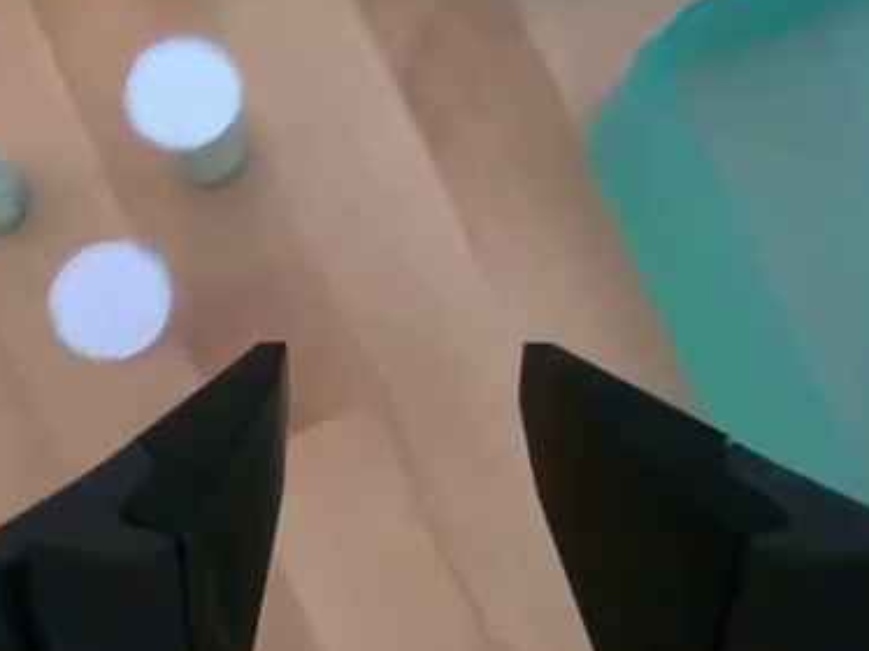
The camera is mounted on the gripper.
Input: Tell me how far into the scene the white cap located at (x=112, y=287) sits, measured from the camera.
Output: about 6.5 in
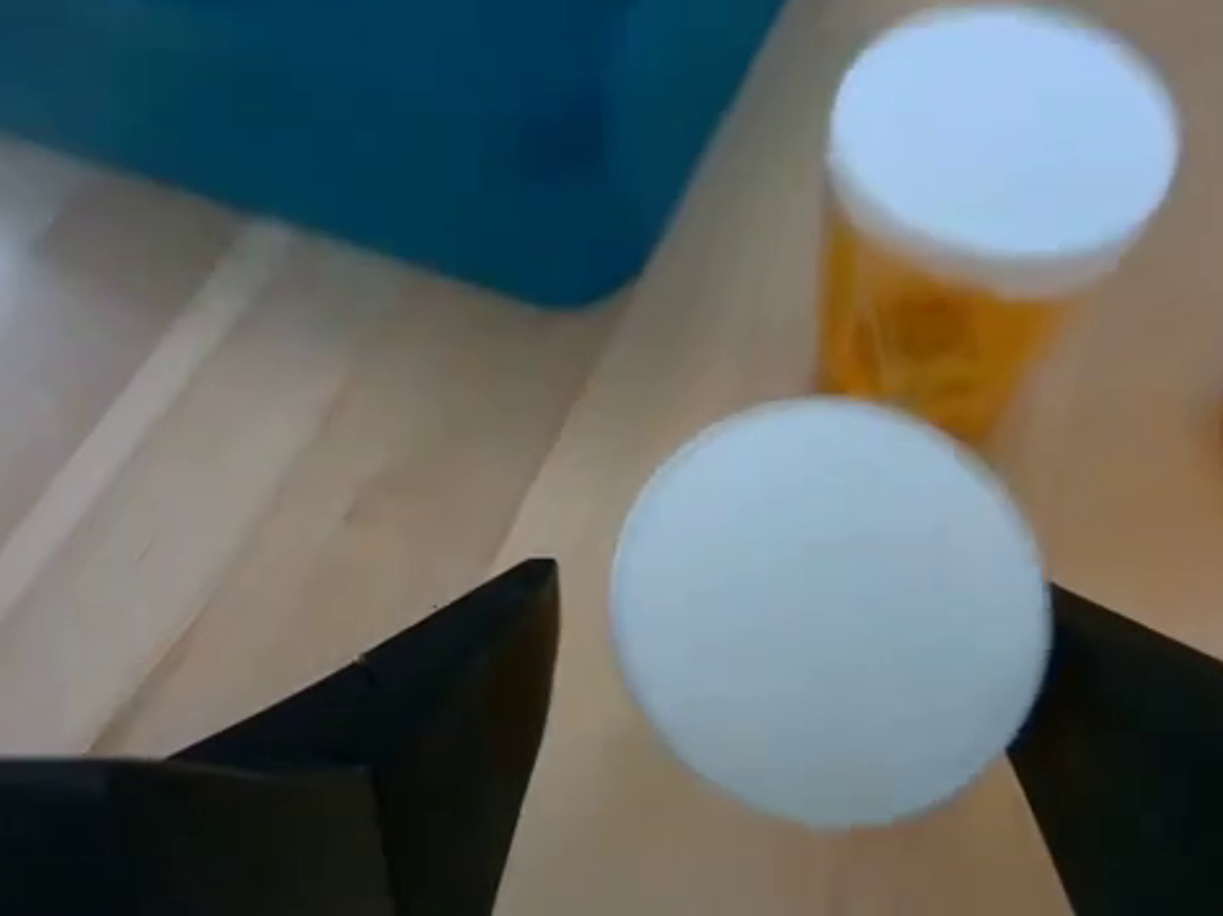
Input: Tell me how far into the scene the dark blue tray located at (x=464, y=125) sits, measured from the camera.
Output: about 5.0 in
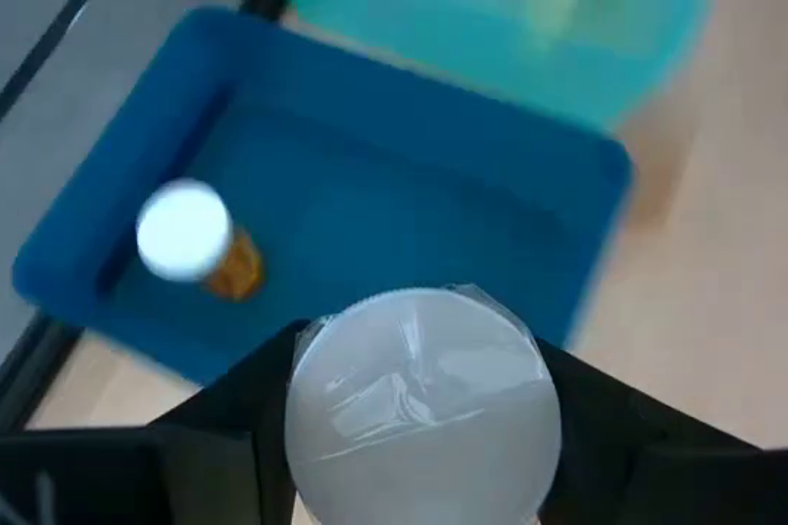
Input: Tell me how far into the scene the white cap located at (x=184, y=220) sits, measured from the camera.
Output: about 8.9 in
